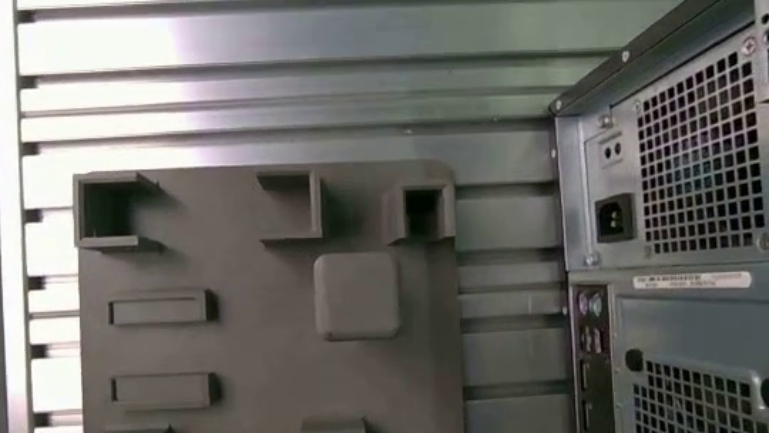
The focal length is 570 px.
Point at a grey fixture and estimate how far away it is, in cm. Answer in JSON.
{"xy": [259, 345], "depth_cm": 32.3}
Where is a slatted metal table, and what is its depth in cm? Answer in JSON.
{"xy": [304, 90], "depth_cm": 33.6}
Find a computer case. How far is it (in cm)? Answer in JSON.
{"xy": [672, 345], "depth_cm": 23.3}
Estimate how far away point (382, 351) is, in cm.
32.6
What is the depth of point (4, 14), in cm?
33.1
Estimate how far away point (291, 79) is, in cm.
33.6
